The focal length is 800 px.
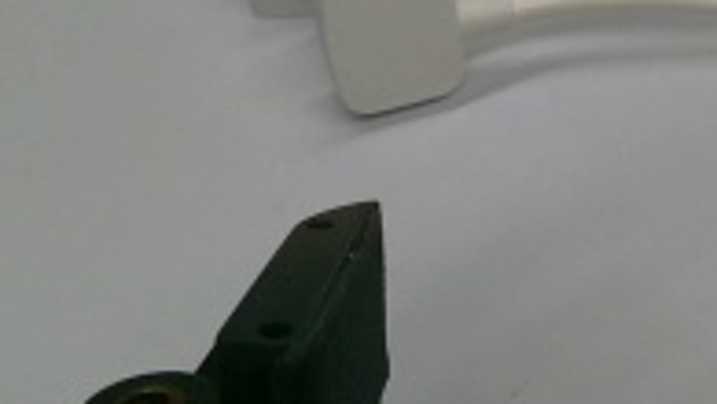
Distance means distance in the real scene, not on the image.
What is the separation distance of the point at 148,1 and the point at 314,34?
54mm

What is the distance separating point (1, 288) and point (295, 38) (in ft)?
0.348

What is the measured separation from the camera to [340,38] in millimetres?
216

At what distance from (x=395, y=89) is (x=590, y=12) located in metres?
0.072

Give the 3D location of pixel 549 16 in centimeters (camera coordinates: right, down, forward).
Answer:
(5.5, -5.3, 22.7)

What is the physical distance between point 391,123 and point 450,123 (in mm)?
17

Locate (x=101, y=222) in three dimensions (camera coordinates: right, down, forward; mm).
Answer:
(-65, 6, 224)

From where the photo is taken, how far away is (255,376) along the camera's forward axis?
0.078 metres

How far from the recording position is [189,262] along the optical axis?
0.703ft

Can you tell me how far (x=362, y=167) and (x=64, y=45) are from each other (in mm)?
101

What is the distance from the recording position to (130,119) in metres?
0.242

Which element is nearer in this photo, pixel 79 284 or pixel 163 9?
pixel 79 284

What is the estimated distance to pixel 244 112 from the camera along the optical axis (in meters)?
0.240

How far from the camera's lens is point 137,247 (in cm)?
21.8

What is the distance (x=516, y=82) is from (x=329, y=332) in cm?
16.8

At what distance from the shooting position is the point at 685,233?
20.2 cm

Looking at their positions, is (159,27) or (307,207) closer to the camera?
(307,207)

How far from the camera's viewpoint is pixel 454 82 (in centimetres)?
22.8

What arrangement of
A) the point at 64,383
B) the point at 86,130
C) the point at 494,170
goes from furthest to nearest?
the point at 86,130
the point at 494,170
the point at 64,383

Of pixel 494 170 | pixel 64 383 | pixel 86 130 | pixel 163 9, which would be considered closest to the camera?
pixel 64 383

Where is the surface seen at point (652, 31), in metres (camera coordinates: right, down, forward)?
(0.092, -0.054, 0.242)

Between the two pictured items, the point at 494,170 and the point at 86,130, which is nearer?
the point at 494,170

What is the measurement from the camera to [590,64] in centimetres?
23.7
